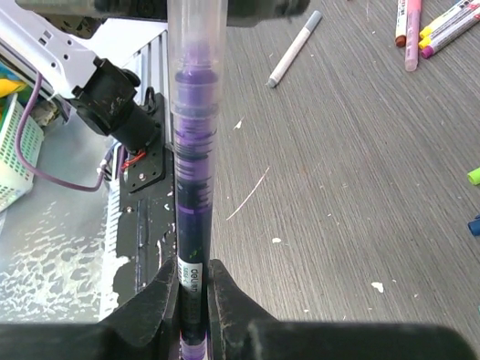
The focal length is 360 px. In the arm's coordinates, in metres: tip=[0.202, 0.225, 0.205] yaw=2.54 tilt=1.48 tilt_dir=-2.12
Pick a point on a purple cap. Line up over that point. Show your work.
Purple cap: at (426, 52)
Going straight down, the gripper lands at: (325, 359)
Error right in the image ≈ 0.160 m
Error up in the image ≈ 0.267 m
Image right, in the arm's axes = (cos(yaw), sin(yaw)) = (cos(2.54), sin(2.54)) = (-0.824, 0.566)
Image up, in the arm's axes = (-sin(yaw), cos(yaw)) = (-0.566, -0.824)
Move = error right * image right + error up * image up = 0.160 * (-0.824, 0.566) + 0.267 * (-0.566, -0.824) = (-0.283, -0.129) m
Target = tip + move = (0.202, 0.225) + (-0.283, -0.129) = (-0.081, 0.096) m
Distance to move = sqrt((-0.283)^2 + (-0.129)^2) = 0.311 m
Already lined up (within 0.02 m)? 0.311 >= 0.02, so no
